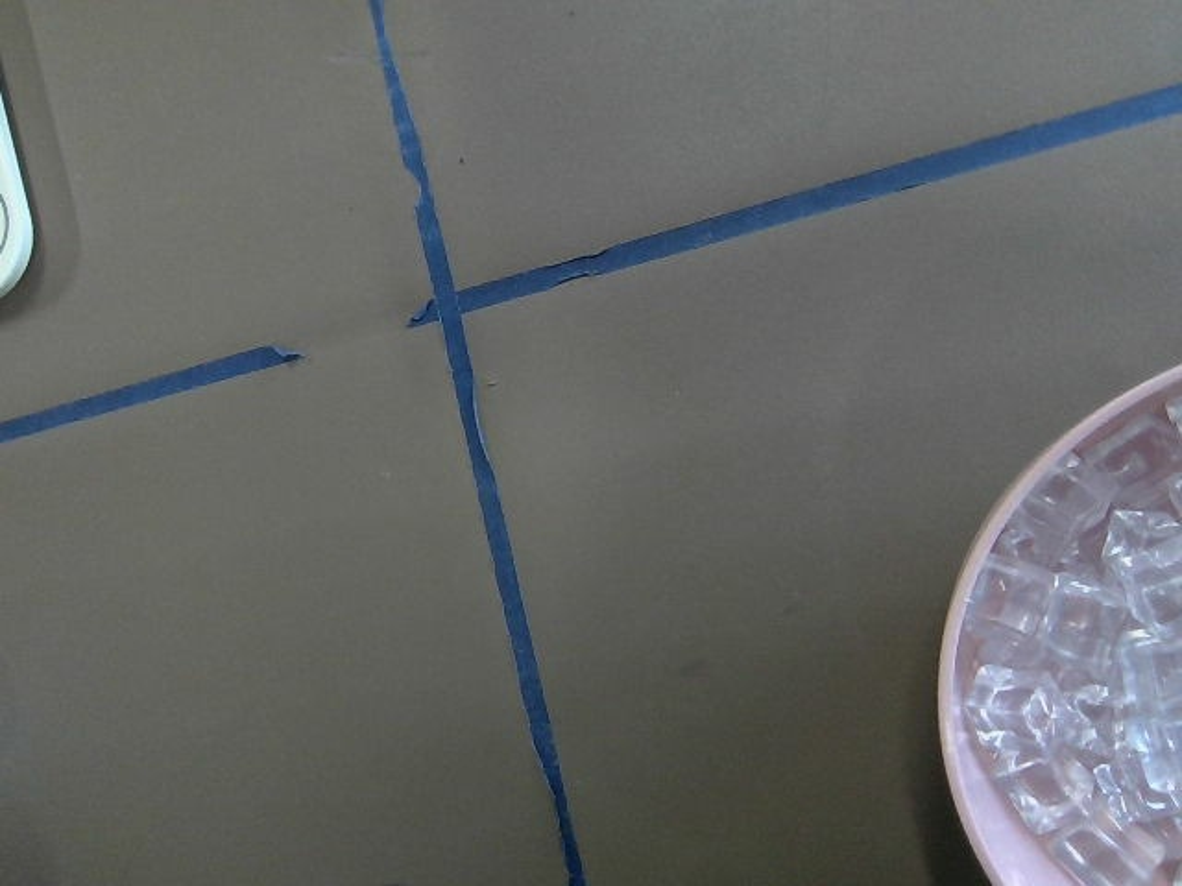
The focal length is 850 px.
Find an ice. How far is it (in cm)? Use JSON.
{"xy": [1011, 591], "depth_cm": 27.7}
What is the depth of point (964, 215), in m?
0.319
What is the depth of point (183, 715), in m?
0.410
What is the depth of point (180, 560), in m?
0.406
